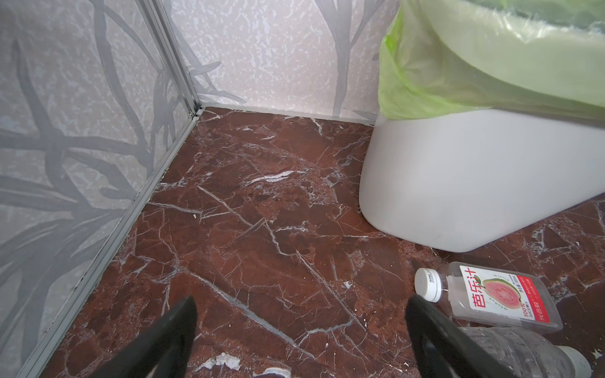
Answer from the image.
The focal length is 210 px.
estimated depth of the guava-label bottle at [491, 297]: 26.9 centimetres
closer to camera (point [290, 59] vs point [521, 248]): point [521, 248]
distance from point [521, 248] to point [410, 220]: 22.9 centimetres
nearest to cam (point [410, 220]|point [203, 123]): point [410, 220]
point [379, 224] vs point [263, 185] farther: point [263, 185]
